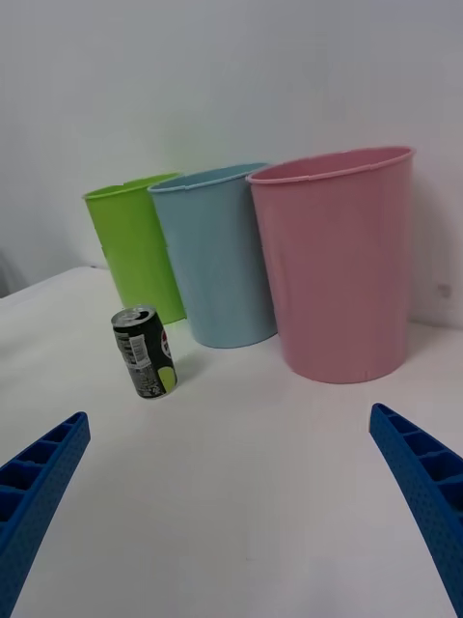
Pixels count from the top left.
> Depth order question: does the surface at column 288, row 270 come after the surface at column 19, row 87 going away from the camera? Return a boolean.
False
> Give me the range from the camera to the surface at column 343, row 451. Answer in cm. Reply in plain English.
The surface at column 343, row 451 sits 33.2cm from the camera.
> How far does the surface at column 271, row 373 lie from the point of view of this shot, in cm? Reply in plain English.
In camera coordinates, the surface at column 271, row 373 has a depth of 45.7cm.
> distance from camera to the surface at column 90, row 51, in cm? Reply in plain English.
The z-distance from the camera to the surface at column 90, row 51 is 67.0cm.
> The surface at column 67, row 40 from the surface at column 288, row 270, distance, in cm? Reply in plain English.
As the crow flies, the surface at column 67, row 40 to the surface at column 288, row 270 is 66.6cm.
